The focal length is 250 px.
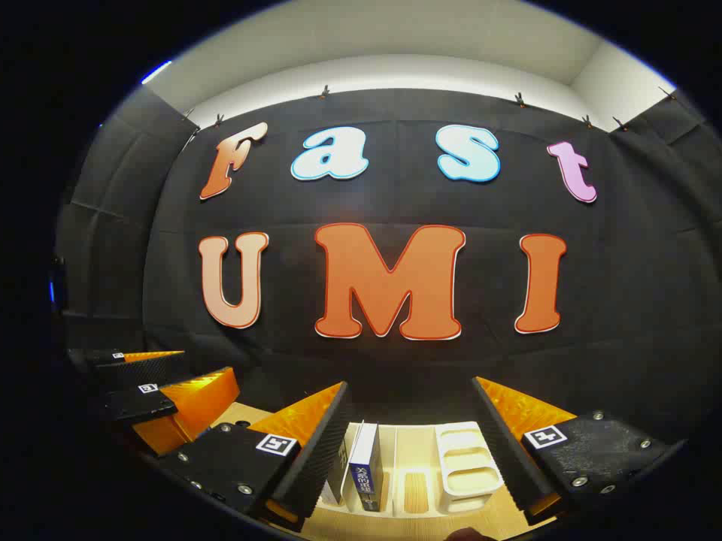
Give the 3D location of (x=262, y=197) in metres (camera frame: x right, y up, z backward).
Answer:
(-0.291, 0.237, -0.624)

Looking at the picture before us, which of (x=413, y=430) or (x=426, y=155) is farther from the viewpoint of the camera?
(x=426, y=155)

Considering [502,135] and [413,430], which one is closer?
[413,430]

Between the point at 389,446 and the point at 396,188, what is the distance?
0.696 meters

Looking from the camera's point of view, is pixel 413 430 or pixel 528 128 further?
pixel 528 128

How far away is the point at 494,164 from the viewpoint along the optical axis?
542mm

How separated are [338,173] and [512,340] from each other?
2.218 feet

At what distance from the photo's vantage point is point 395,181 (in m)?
0.570

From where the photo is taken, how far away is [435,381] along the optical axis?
0.536m

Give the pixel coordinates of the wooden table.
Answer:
(400, 526)

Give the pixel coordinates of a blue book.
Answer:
(365, 466)

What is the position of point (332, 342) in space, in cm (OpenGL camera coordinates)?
(-7.6, -20.0, -57.0)

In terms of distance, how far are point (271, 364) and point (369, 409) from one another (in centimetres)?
32.3

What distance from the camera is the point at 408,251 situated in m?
0.524

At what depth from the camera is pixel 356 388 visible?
0.580m

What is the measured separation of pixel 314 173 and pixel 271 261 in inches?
11.71

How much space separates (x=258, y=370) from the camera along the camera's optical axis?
0.653 metres

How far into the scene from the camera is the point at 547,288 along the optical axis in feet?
1.555

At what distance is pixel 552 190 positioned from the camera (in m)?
0.498
